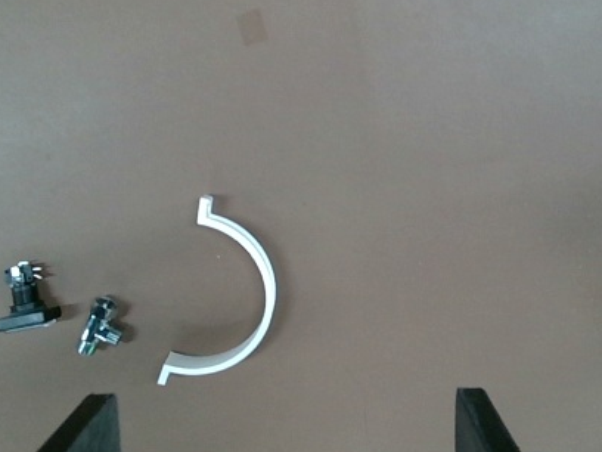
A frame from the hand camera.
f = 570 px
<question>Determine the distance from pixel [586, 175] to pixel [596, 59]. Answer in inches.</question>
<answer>4in</answer>
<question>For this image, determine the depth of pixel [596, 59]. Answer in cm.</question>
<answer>52cm</answer>
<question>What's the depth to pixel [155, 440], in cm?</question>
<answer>62cm</answer>
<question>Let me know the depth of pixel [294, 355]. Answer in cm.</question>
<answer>59cm</answer>
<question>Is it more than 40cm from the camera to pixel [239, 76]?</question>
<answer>Yes</answer>
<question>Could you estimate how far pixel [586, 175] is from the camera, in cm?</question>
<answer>54cm</answer>
